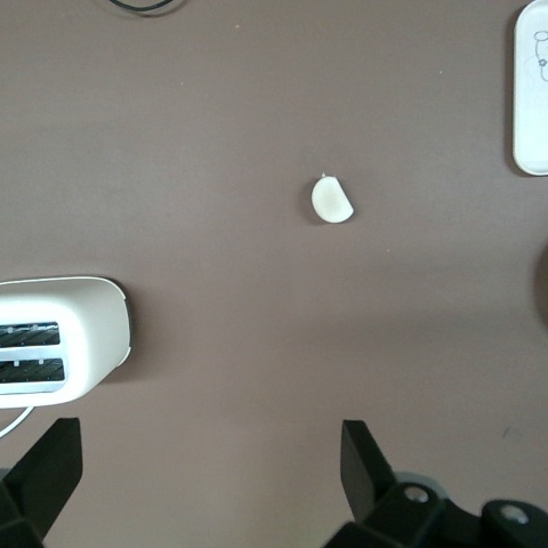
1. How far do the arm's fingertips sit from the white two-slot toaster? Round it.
43 centimeters
